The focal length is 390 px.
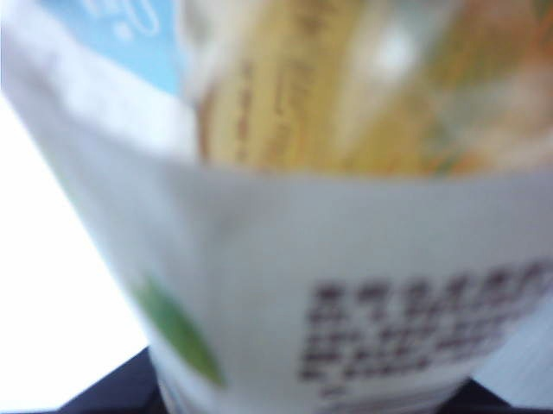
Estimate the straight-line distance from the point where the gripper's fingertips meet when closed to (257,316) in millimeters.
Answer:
96

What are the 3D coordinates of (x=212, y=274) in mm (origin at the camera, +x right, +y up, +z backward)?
(-40, -38, -223)

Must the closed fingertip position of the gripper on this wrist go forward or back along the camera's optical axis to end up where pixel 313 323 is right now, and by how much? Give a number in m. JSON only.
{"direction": "forward", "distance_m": 0.091}

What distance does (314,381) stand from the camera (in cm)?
17.1

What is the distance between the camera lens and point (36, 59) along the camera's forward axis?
0.273m

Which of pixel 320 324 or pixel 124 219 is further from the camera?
pixel 124 219

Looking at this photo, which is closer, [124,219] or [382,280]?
[382,280]

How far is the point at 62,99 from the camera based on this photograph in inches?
10.51

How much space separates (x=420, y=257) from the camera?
22.2 cm

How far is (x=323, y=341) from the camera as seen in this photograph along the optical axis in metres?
0.213

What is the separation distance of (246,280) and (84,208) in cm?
12.6

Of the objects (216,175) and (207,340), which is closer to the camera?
(207,340)

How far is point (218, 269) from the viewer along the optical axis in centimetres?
22.4

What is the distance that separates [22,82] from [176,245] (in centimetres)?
16.6

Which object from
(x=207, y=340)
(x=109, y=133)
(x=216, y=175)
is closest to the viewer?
(x=207, y=340)

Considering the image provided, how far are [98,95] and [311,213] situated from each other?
16.7 cm

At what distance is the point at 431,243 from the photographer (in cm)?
22.3

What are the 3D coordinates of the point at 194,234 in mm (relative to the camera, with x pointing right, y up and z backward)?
(-51, -16, -229)

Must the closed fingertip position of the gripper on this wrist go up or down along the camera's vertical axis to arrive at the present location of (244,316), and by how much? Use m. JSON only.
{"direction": "down", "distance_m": 0.030}

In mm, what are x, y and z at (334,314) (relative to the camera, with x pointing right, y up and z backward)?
(29, -59, -216)

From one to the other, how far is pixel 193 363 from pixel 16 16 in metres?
0.310

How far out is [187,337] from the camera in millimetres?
92

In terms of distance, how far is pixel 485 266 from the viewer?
22.5cm

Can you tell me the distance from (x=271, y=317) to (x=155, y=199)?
3.88 inches

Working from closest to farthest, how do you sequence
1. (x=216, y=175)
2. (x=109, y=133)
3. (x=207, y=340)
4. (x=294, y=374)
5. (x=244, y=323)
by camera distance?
1. (x=207, y=340)
2. (x=294, y=374)
3. (x=244, y=323)
4. (x=216, y=175)
5. (x=109, y=133)

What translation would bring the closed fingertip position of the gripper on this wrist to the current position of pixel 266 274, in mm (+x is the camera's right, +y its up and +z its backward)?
(-10, -8, -97)
